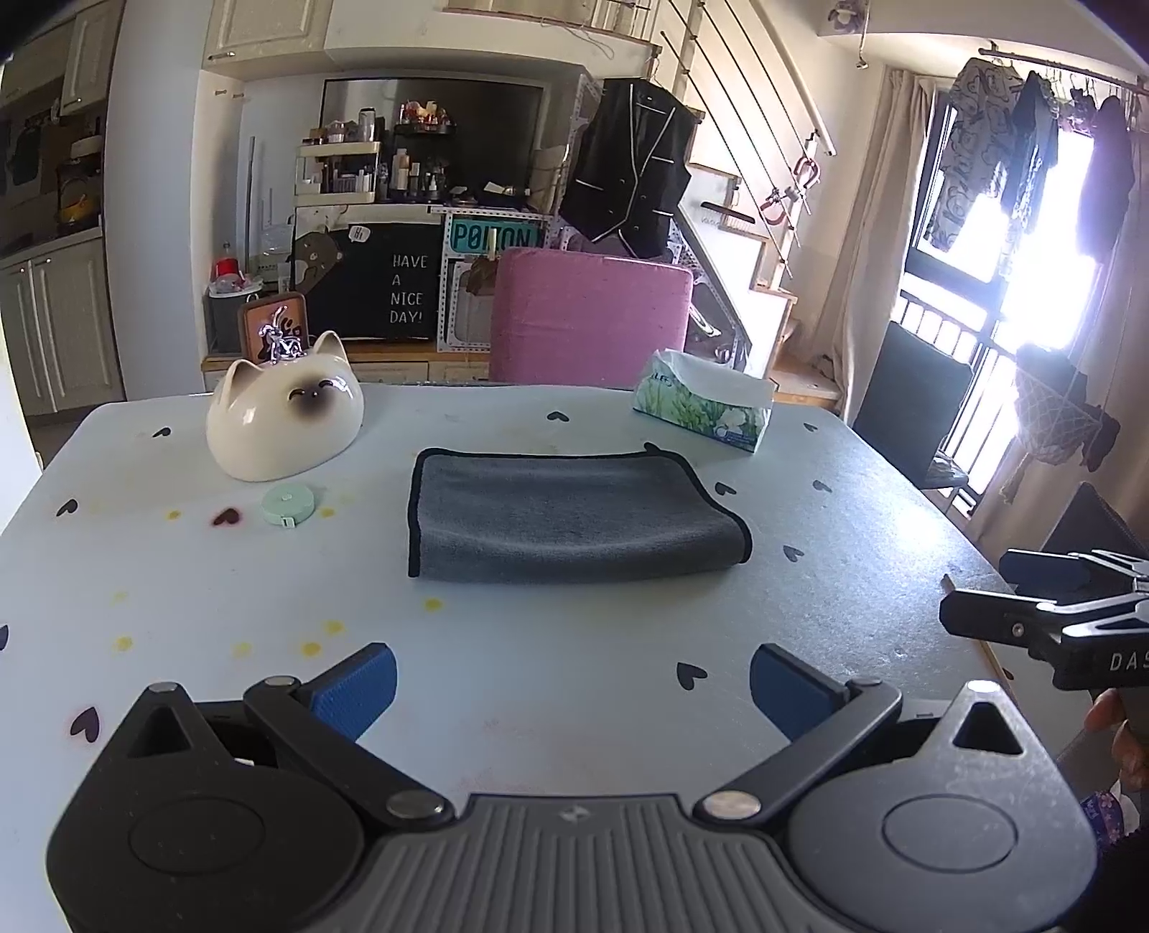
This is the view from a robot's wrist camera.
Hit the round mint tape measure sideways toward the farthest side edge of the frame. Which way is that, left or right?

right

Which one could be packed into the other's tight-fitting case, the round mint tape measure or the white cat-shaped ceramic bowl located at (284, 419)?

the round mint tape measure

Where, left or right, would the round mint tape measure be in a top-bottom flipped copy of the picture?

left

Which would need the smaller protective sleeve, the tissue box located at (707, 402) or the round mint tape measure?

the round mint tape measure

